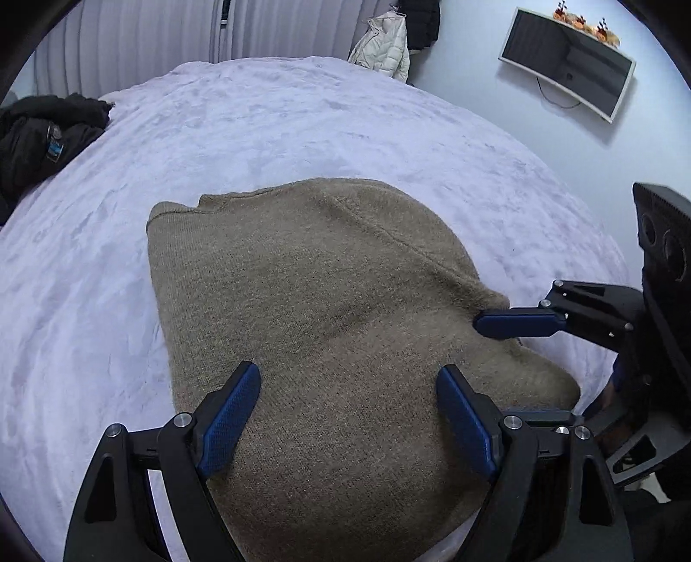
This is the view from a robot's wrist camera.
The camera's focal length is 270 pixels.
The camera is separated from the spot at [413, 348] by 12.5 cm.
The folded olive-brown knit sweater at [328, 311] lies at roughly 13.2 cm from the camera.
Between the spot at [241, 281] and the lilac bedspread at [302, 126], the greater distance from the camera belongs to the lilac bedspread at [302, 126].
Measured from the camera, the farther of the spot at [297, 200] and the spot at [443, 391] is the spot at [297, 200].
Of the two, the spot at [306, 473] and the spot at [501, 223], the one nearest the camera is the spot at [306, 473].
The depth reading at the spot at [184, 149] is 29.4 cm.
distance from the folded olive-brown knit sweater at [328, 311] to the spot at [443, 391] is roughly 6.6 cm
